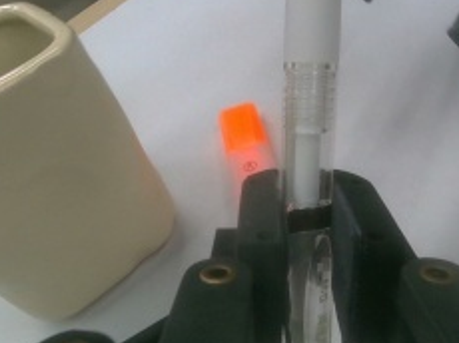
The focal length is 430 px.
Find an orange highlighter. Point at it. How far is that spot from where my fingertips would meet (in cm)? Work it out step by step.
Where the fingertips would meet: pixel (298, 208), depth ≈ 11.4 cm
Orange highlighter: pixel (248, 148), depth ≈ 23.1 cm
Forward = object depth − fingertip depth = 23.1 − 11.4 = 11.7 cm
Right of the fingertips ≈ -1.7 cm
Down from the fingertips ≈ -2.4 cm
Total distance = √(forward² + right² + down²) = √(11.7² + (-1.7)² + (-2.4)²) = 12.1 cm
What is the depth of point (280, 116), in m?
0.266
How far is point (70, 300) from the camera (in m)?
0.186
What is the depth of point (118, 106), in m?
0.172
